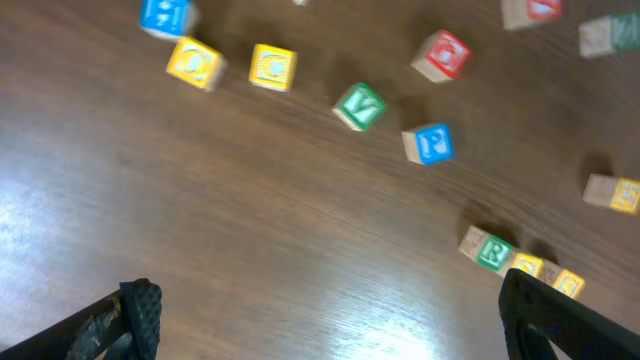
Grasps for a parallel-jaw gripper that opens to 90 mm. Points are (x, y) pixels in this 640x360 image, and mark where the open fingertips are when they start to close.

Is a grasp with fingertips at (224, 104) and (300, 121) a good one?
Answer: No

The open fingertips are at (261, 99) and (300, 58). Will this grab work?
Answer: Yes

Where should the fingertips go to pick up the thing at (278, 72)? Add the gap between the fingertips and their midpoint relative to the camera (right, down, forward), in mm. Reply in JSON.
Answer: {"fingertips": [[242, 65], [302, 77]], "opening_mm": 53, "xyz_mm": [-42, -96, 283]}

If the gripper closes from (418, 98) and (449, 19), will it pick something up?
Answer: Yes

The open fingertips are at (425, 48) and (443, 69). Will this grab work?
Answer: No

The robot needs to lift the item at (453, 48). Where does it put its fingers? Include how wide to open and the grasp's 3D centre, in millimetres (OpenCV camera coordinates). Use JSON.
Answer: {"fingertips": [[412, 42], [456, 76]], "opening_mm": 54, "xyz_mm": [106, -112, 300]}

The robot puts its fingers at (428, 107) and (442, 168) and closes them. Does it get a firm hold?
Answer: Yes

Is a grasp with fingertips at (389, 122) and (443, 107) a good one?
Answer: No

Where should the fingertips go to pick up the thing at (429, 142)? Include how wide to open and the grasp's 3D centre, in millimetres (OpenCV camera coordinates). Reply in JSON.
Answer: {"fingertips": [[390, 147], [453, 139]], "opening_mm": 64, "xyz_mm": [97, -36, 312]}

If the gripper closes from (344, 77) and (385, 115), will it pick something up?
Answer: Yes

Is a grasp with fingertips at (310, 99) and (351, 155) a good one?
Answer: No

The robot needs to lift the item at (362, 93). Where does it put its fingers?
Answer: [[334, 88], [375, 127]]

